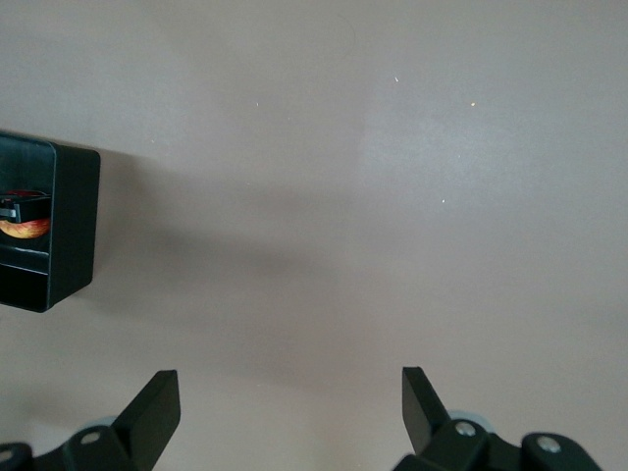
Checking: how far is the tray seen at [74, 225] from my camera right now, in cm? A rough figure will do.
About 55cm.
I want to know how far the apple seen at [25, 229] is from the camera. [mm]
Depth: 552mm.
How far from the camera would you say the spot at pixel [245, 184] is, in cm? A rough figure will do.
Somewhere near 57cm.
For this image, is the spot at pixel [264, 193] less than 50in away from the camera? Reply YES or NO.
YES
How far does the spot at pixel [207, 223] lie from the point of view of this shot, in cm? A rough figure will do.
I'd say 59cm.
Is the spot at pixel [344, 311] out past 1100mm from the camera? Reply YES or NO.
NO
